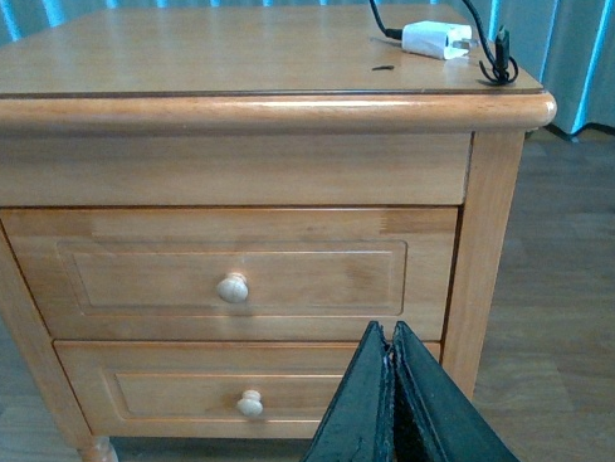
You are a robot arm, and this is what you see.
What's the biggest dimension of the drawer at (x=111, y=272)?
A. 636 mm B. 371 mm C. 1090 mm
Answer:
B
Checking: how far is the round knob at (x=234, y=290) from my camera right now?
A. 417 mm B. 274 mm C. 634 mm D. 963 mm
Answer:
A
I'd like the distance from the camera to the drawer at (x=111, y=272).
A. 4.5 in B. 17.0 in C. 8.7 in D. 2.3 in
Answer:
B
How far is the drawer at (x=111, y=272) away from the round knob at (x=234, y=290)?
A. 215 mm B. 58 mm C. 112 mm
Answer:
C
